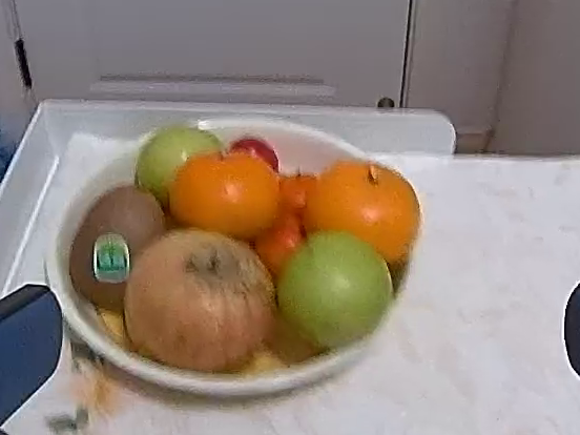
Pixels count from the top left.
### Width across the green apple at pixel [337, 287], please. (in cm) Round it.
5 cm

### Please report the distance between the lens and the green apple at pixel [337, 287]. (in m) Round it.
0.34 m

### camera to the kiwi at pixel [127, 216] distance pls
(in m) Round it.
0.39 m

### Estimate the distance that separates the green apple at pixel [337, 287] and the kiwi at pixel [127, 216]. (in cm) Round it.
12 cm

